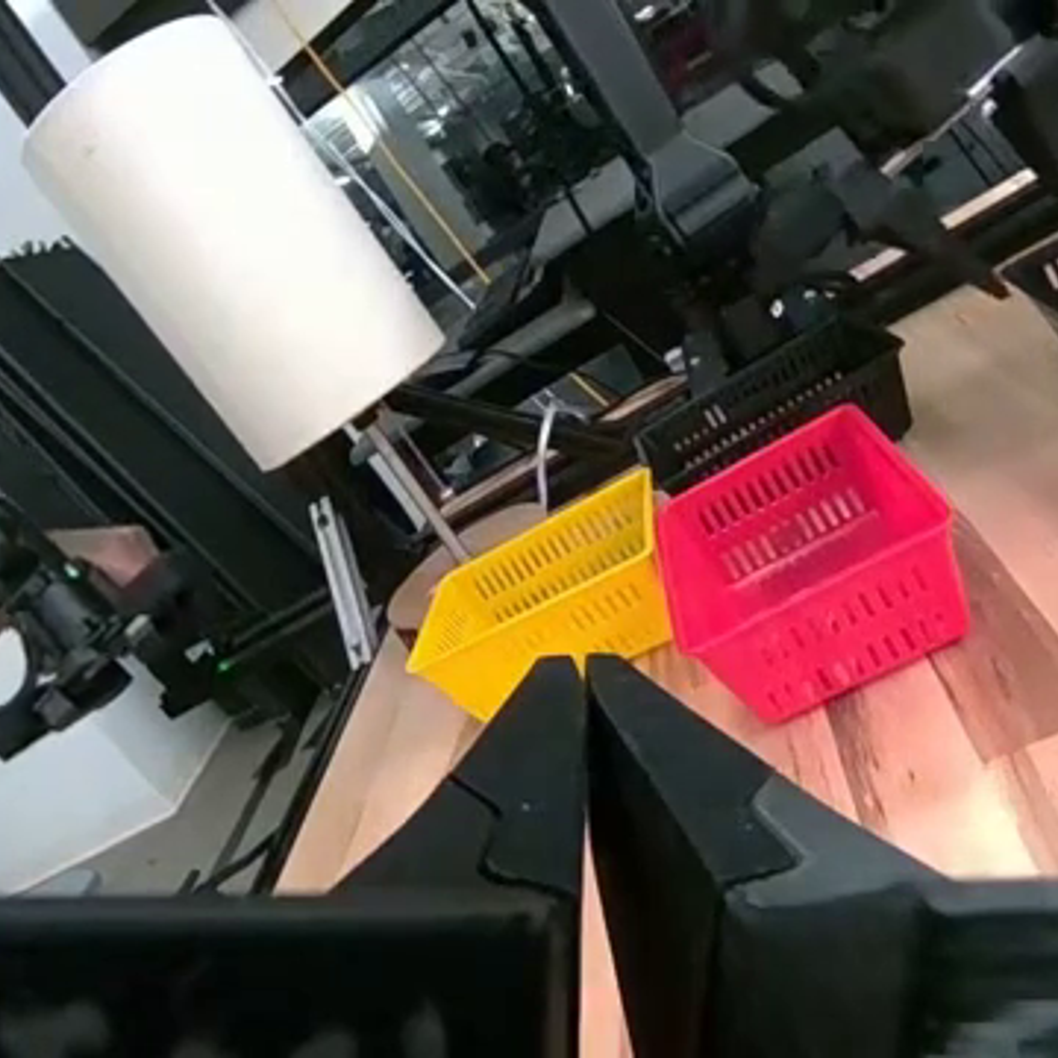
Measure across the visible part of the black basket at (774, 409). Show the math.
Real size ≈ 14.8 cm
Edges: (639, 435), (901, 371)
Apparent size = √((901 - 639)² + (435 - 371)²) = 270 px
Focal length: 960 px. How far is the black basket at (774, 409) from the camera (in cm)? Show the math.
Distance from the camera = focal length · real size / apparent size = 960 · 14.8 / 270 = 52.6 cm
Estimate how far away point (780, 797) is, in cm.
7.1
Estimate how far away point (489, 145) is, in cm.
362.9
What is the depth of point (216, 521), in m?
3.074
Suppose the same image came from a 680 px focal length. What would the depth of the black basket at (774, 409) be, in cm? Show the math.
Distance from the camera = focal length · real size / apparent size = 680 · 14.8 / 270 = 37.3 cm
